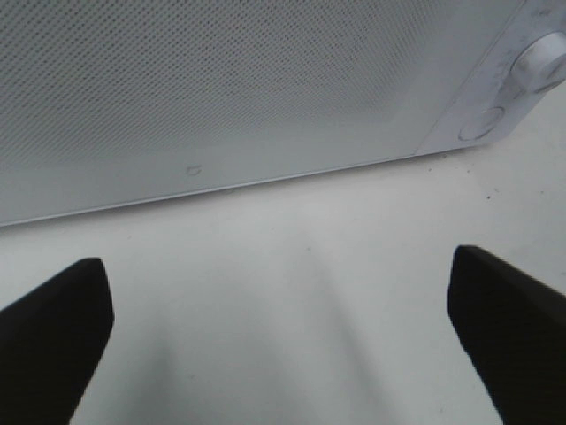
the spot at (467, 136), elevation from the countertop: 2.7 centimetres
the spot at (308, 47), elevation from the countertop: 11.9 centimetres
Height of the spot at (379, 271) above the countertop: 0.0 centimetres
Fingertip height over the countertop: 12.7 centimetres
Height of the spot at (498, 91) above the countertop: 7.2 centimetres
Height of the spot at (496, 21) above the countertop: 12.8 centimetres
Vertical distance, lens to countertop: 24.1 centimetres
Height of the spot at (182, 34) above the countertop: 12.8 centimetres
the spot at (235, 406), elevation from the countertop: 0.0 centimetres
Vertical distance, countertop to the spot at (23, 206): 2.8 centimetres
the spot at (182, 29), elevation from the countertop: 13.0 centimetres
